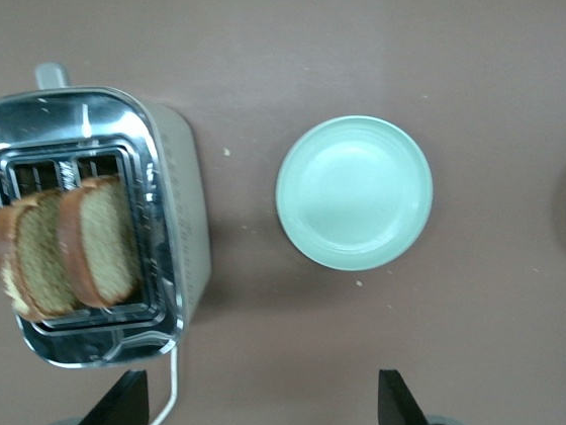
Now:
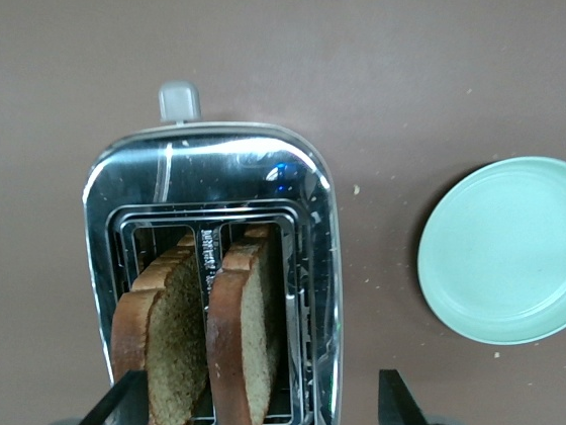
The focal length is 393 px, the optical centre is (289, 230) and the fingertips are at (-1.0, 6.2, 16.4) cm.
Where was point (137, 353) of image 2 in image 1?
[8, 240]
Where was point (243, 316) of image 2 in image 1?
[84, 213]
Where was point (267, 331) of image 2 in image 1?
[125, 241]
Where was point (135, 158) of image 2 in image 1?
[8, 112]
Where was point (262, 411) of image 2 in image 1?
[115, 292]
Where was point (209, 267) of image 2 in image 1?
[70, 189]
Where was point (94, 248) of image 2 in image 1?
out of view
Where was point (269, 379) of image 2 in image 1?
[129, 278]
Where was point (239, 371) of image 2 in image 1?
[80, 249]
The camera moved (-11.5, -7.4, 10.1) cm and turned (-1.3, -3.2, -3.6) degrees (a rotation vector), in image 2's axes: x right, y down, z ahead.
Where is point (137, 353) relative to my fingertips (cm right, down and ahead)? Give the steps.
In image 1: (8, 240)
Lens distortion: small
Corrected for the turn = (8, 240) rotated by (1.3, 3.2, 3.6) degrees = (40, 215)
Shift in y = 215 − 353 = -138 px
Pixels from centre = 215 − 230 = -15 px
Depth = (focal length × move down − pixels from centre × move ahead) / shift = (393 × (-7.4) − (-15) × 10.1) / (-138) = (-2908.2 − (-151.5)) / (-138) = -2756.7 / (-138) = 20.0 cm
Right of the camera = (x − centre x) × depth / focal length = (137 − 289) × 20.0 / 393 = -7.7 cm
Down from the camera = (y − centre y) × depth / focal length = (353 − 230) × 20.0 / 393 = 6.3 cm
Offset = (right, down, depth) − fingertips = (-7.7, 6.3, 20.0) − (-1.0, 6.2, 16.4) = (-6.7, 0.1, 3.6) cm
Between the fingers? no
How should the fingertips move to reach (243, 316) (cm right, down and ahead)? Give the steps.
In image 1: (84, 213)
Lens distortion: small
Corrected for the turn = (84, 213) rotated by (1.3, 3.2, 3.6) degrees = (113, 193)
Shift in x = 113 − 243 = -130 px
Pixels from centre = 113 − 289 = -176 px
Depth = (focal length × move right − pixels from centre × move ahead) / shift = (393 × (-11.5) − (-176) × 10.1) / (-130) = (-4519.5 − (-1777.6)) / (-130) = -2741.9 / (-130) = 21.1 cm
Right of the camera = (x − centre x) × depth / focal length = (243 − 289) × 21.1 / 393 = -2.5 cm
Down from the camera = (y − centre y) × depth / focal length = (316 − 230) × 21.1 / 393 = 4.6 cm
Offset = (right, down, depth) − fingertips = (-2.5, 4.6, 21.1) − (-1.0, 6.2, 16.4) = (-1.5, -1.6, 4.7) cm
Between the fingers? no
